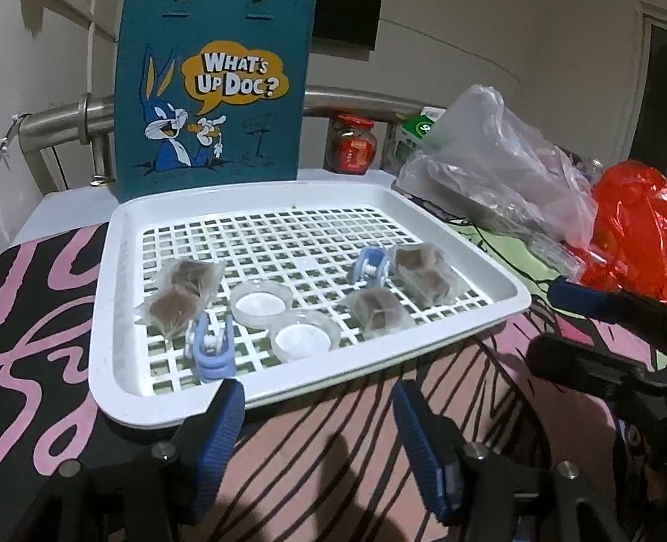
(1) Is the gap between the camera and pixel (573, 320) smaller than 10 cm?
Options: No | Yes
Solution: No
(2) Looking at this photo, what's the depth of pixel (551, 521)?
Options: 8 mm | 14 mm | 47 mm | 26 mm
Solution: 47 mm
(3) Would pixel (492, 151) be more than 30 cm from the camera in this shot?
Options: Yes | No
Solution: Yes
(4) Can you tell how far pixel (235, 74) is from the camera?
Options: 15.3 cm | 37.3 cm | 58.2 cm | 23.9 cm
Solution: 37.3 cm
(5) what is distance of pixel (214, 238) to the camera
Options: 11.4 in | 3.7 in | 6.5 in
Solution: 11.4 in
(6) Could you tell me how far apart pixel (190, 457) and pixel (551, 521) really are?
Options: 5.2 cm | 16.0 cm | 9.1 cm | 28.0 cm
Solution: 9.1 cm
